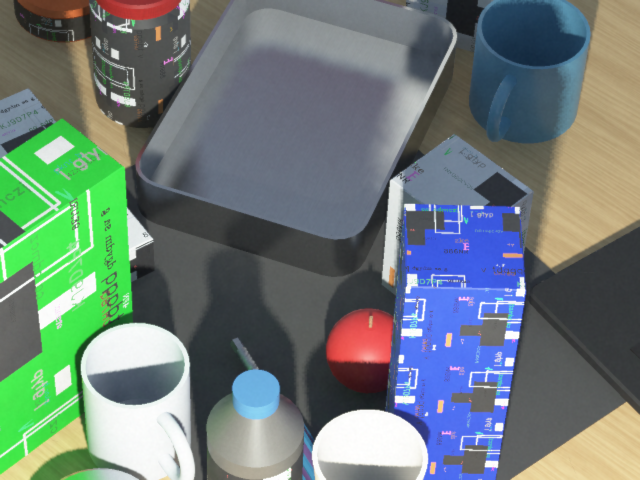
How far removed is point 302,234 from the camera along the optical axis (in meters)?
1.586

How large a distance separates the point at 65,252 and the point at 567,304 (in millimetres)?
401

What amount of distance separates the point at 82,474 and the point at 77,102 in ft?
1.269

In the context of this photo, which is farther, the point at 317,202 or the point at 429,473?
the point at 317,202

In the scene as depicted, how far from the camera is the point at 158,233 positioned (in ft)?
5.359

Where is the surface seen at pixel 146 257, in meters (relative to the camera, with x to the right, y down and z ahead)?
(-0.128, 0.013, 1.591)

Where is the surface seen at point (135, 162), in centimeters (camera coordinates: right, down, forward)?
(-14.4, -6.1, 168.3)

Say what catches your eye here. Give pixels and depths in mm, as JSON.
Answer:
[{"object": "box", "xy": [457, 332], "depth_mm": 1351}, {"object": "bottle", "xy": [255, 432], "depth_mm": 1374}]

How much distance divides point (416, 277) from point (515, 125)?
1.316 ft

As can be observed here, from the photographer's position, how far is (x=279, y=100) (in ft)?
5.663

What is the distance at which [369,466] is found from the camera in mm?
1434

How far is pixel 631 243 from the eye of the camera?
1.626 m

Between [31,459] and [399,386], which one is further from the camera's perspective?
[31,459]

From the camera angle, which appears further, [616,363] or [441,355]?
[616,363]

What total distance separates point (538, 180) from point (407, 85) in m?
0.140

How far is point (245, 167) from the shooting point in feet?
5.502

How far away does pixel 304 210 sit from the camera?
1.650m

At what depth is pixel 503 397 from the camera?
1402 millimetres
